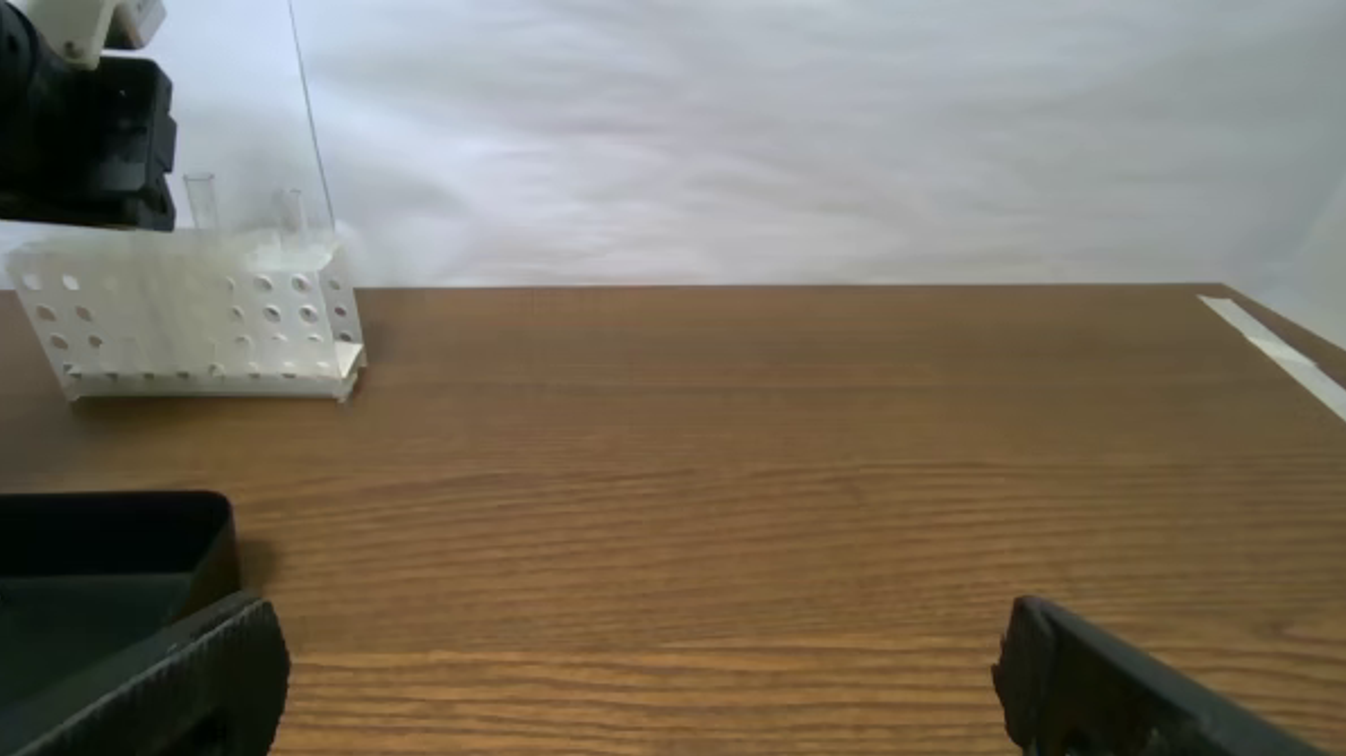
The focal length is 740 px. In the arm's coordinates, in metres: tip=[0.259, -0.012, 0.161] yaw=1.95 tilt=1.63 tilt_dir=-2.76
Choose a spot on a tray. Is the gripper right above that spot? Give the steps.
Tray: pixel (75, 564)
Going straight down, the gripper lands: below the picture
Offset right in the picture ≈ -0.267 m
Offset up in the picture ≈ 0.162 m
Picture right, in the arm's axes = (cos(yaw), sin(yaw)) = (cos(1.95), sin(1.95)) = (-0.370, 0.929)
Picture up, in the arm's axes = (-sin(yaw), cos(yaw)) = (-0.929, -0.370)
Move = offset right × picture right + offset up × picture up = -0.267 × (-0.370, 0.929) + 0.162 × (-0.929, -0.370) = (-0.052, -0.308) m
New position = tip + move = (0.259, -0.012) + (-0.052, -0.308) = (0.207, -0.320) m
Distance to move = √((-0.052)² + (-0.308)²) = 0.312 m
Lined up (within 0.02 m)? 0.312 ≥ 0.02, so no
